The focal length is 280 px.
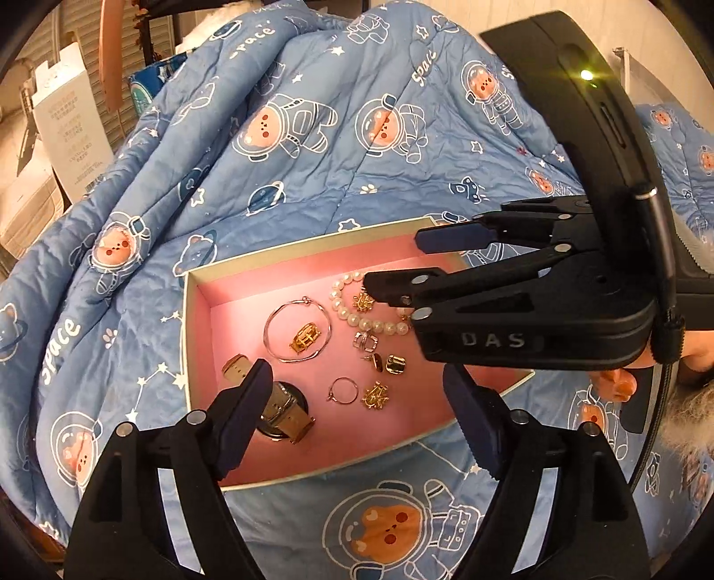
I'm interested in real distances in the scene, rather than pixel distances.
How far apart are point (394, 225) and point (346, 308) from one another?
0.074 meters

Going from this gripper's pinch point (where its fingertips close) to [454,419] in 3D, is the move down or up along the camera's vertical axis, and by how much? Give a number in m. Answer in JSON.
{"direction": "down", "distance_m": 0.032}

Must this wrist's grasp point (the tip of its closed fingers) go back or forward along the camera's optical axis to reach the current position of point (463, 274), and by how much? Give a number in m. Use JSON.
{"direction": "back", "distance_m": 0.034}

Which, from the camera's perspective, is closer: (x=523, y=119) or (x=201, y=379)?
(x=201, y=379)

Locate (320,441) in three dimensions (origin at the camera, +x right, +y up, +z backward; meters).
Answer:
(-0.023, -0.097, -0.154)

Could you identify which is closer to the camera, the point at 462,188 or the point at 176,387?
the point at 176,387

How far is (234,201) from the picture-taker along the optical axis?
0.872ft

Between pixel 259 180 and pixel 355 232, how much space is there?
5.72 inches

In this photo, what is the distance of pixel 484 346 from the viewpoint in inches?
2.93

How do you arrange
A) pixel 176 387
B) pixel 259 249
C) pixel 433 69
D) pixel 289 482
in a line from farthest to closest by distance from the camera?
pixel 433 69
pixel 259 249
pixel 176 387
pixel 289 482

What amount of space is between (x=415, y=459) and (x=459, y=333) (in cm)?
11.6

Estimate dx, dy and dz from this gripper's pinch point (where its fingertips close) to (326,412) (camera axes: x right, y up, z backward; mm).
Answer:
(-19, -47, -36)

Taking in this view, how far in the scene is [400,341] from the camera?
0.655 ft

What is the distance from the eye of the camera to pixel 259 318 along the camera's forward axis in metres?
0.204

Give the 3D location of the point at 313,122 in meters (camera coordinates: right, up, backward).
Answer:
(-0.045, 0.177, -0.253)

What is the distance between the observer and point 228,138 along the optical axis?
0.257 metres

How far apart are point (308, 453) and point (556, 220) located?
0.191 meters

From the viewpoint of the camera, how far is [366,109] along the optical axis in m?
0.271

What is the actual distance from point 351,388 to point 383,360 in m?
0.031

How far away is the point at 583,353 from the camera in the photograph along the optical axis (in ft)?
0.171

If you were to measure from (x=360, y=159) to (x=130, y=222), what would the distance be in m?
0.264

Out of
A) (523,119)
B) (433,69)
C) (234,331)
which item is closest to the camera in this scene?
(234,331)

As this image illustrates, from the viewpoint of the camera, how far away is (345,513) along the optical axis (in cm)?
12.2

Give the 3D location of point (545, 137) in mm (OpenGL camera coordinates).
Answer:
(328, 261, -335)

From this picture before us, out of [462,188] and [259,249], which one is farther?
[462,188]

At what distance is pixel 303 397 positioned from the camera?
0.166 m

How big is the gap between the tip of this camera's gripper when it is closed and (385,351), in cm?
6.8
